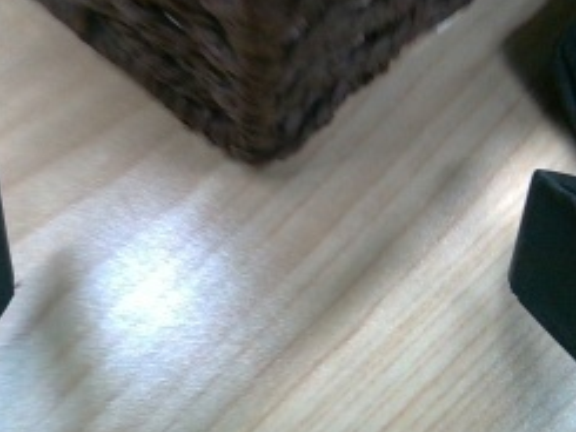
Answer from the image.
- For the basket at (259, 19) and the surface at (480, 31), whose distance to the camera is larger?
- The surface at (480, 31)
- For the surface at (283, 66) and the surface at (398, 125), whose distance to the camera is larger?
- The surface at (398, 125)
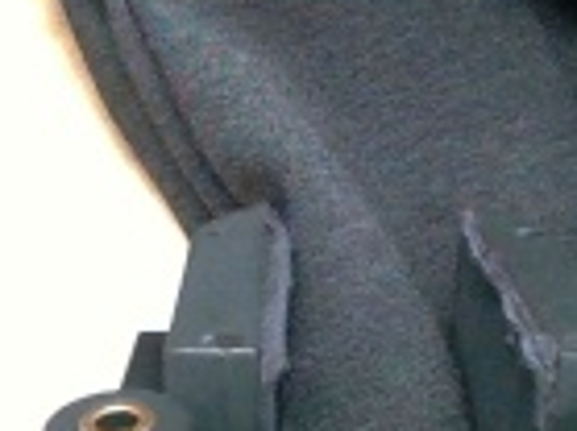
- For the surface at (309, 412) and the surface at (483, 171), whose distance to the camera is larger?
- The surface at (483, 171)
